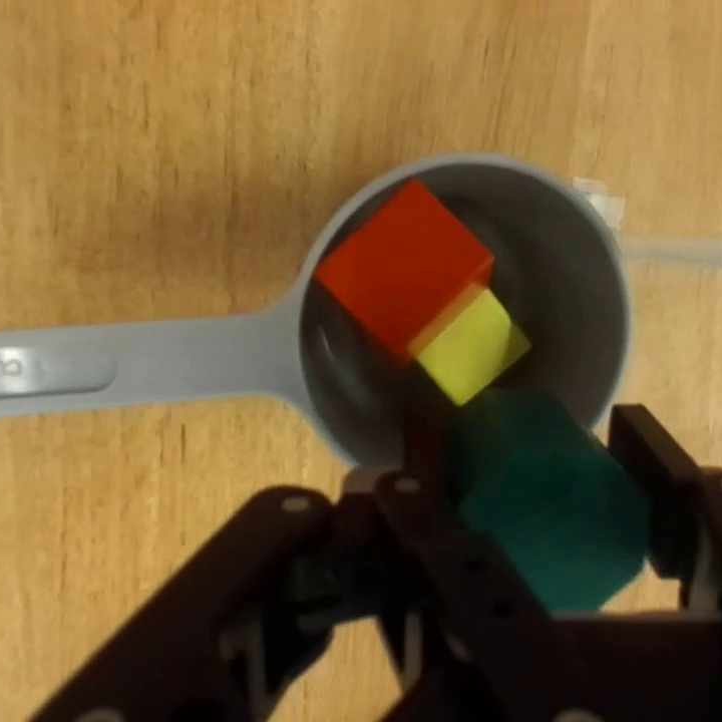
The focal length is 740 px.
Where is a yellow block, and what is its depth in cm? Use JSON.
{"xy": [479, 344], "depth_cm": 20.4}
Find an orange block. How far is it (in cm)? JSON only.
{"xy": [412, 259], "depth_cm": 16.8}
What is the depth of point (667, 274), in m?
0.251
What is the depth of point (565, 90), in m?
0.231
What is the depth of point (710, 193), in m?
0.248
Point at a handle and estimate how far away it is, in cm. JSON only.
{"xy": [153, 362], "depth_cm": 16.3}
